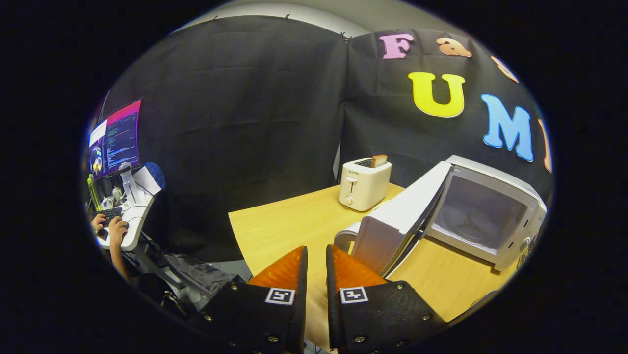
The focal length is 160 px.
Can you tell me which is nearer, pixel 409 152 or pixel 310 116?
pixel 409 152

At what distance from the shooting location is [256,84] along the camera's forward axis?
2.038 feet

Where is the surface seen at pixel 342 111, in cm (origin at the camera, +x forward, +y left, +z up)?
(97.4, -15.9, 55.0)

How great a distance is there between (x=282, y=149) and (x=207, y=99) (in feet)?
1.710

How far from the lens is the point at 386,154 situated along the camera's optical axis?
0.861 metres

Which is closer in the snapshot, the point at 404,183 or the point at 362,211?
the point at 362,211

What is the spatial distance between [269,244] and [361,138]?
0.879 metres

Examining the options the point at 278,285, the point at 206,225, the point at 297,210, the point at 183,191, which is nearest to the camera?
the point at 278,285

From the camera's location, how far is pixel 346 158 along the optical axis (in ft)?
3.604

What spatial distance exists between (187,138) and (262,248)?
0.668 m

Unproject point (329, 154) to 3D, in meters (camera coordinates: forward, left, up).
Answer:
(1.036, -0.072, 0.216)

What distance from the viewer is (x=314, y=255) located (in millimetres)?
339

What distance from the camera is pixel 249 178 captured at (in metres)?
0.807

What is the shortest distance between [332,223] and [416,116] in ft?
2.455

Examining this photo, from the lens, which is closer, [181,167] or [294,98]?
[181,167]

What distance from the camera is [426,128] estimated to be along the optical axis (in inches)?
25.38

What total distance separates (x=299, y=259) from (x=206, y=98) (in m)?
0.835

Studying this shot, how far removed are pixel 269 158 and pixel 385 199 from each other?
626 millimetres

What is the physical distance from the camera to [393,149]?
82.1cm

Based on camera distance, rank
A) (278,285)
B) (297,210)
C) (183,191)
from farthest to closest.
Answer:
(183,191)
(297,210)
(278,285)

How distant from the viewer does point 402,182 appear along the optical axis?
0.823m

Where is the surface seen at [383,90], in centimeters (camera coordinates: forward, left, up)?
(75.3, -38.9, 64.0)

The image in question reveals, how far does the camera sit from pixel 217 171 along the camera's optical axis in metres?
0.692
